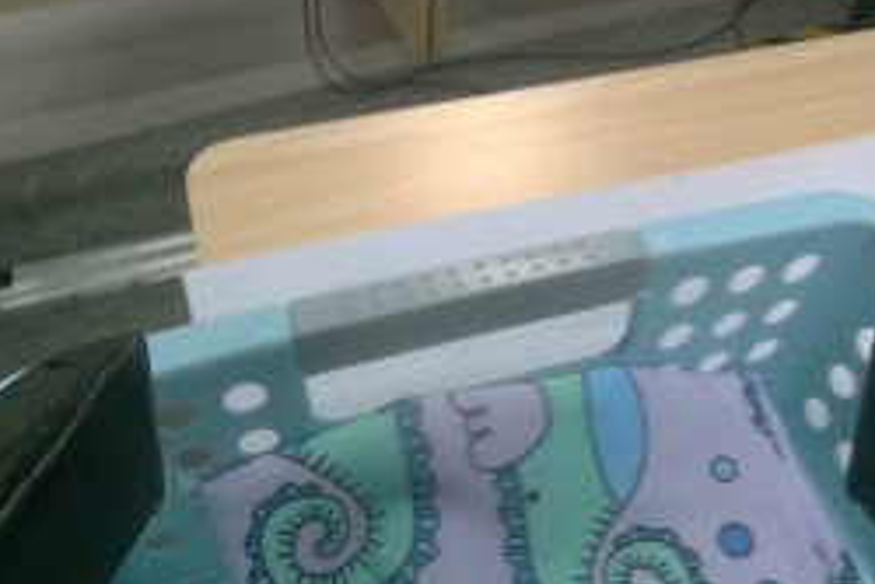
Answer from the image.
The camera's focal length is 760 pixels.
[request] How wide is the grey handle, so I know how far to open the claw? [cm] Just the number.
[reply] 1.6
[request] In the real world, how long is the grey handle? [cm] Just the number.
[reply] 7.9
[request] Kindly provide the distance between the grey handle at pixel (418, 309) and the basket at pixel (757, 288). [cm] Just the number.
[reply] 8.8
